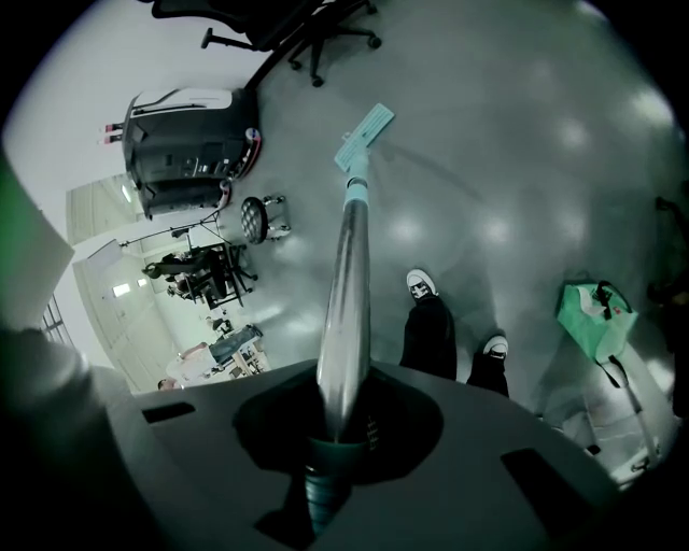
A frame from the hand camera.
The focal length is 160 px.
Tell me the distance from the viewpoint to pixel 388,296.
about 829 millimeters
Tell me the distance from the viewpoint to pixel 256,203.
about 927 millimeters
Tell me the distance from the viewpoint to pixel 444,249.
about 603 millimeters
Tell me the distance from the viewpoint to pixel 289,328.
about 1670 millimeters
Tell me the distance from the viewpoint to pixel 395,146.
about 563 millimeters
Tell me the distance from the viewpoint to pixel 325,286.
about 1087 millimeters
